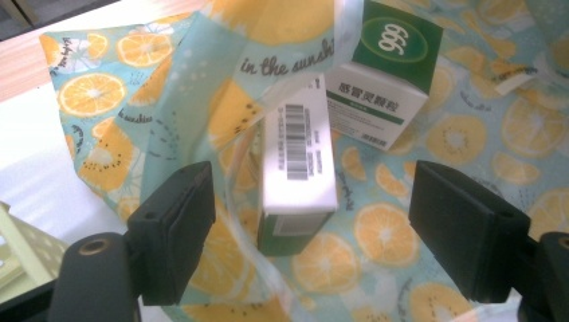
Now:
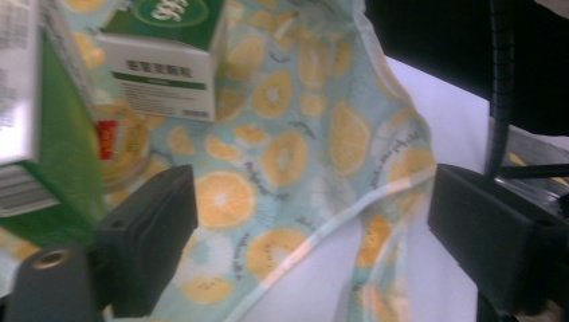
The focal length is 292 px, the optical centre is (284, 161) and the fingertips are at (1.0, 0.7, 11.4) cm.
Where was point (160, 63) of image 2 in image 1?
[372, 93]
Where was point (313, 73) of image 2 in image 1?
[527, 137]
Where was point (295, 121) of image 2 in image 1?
[482, 179]
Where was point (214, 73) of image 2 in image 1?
[415, 111]
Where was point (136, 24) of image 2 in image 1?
[363, 52]
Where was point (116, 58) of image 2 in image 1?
[334, 79]
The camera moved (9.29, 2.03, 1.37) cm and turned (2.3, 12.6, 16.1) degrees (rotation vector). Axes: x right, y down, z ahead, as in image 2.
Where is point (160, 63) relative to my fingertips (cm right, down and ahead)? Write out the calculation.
Same point in image 1: (372, 93)
Lens distortion: small
With the camera's turn undone = (372, 93) rotated by (-2.3, -12.6, -16.1) degrees = (286, 95)
Shift in x = 286 - 160 = 126 px
Pixels from centre = 286 - 284 = 2 px
Depth = (focal length * move right - pixels from centre * move ahead) / shift = (292 * 9.29 - 2 * 1.37) / 126 = (2712.68 - 2.74) / 126 = 2709.94 / 126 = 21.5 cm
Right of the camera = (x - centre x) * depth / focal length = (160 - 284) * 21.5 / 292 = -9.1 cm
Down from the camera = (y - centre y) * depth / focal length = (63 - 161) * 21.5 / 292 = -7.2 cm
From the fingertips = (right, down, depth) - fingertips = (-9.1, -7.2, 21.5) - (1.0, 0.7, 11.4) = (-10.1, -7.9, 10.1) cm
Is that point where the fingertips would close? no
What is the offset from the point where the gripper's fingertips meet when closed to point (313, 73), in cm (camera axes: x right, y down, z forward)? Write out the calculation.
Same point in image 1: (527, 137)
Lens distortion: small
With the camera's turn undone = (527, 137) rotated by (-2.3, -12.6, -16.1) degrees = (422, 102)
Shift in x = 422 - 313 = 109 px
Pixels from centre = 422 - 284 = 138 px
Depth = (focal length * move right - pixels from centre * move ahead) / shift = (292 * 9.29 - 138 * 1.37) / 109 = (2712.68 - 189.06) / 109 = 2523.62 / 109 = 23.2 cm
Right of the camera = (x - centre x) * depth / focal length = (313 - 284) * 23.2 / 292 = 2.3 cm
Down from the camera = (y - centre y) * depth / focal length = (73 - 161) * 23.2 / 292 = -7.0 cm
From the fingertips = (right, down, depth) - fingertips = (2.3, -7.0, 23.2) - (1.0, 0.7, 11.4) = (1.3, -7.7, 11.8) cm
Is that point where the fingertips would close? no
